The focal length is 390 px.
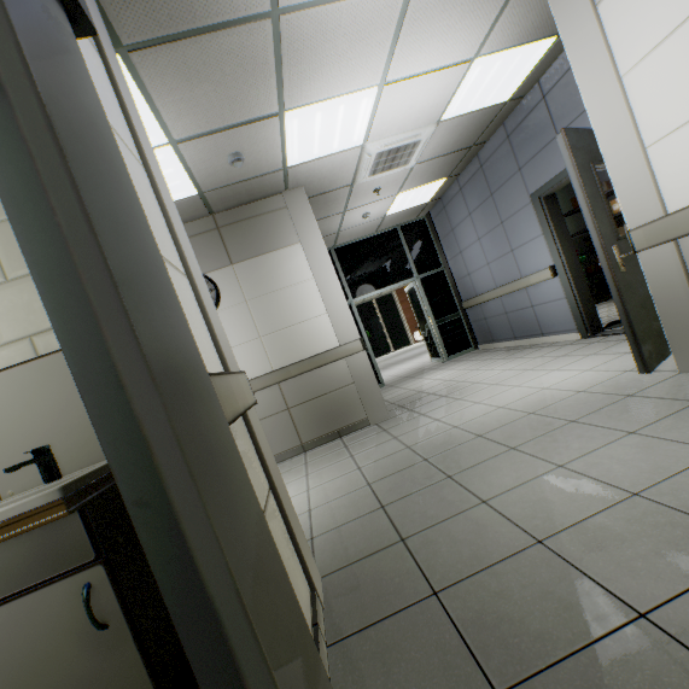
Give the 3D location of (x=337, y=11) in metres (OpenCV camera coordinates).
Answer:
(-0.05, -2.31, 2.80)

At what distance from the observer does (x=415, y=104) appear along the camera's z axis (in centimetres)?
430

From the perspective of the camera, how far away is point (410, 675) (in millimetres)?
1204

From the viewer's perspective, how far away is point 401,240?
8823mm

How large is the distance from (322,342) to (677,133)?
3842mm

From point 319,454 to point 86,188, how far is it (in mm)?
4248

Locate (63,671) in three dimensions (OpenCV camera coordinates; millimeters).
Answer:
(-833, 972, 1125)

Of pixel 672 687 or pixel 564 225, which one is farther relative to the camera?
pixel 564 225

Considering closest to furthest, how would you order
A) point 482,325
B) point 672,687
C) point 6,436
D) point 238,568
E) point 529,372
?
point 238,568
point 672,687
point 6,436
point 529,372
point 482,325

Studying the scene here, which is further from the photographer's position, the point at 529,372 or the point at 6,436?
the point at 529,372

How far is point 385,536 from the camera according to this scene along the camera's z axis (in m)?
2.13

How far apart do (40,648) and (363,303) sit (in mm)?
21392

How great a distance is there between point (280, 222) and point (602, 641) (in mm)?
5052

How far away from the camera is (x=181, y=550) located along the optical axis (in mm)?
969

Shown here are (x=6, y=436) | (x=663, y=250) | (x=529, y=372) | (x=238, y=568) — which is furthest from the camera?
(x=529, y=372)

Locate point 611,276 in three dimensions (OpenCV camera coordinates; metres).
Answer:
(2.13, -0.53, 3.04)

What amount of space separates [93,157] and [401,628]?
5.69 feet

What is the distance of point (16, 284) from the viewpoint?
5.60 ft

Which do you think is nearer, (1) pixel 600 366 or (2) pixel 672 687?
(2) pixel 672 687

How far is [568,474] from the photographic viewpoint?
2033mm

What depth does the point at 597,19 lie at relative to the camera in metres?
2.63

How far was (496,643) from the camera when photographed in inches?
47.1

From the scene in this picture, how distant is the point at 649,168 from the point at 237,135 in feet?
11.0
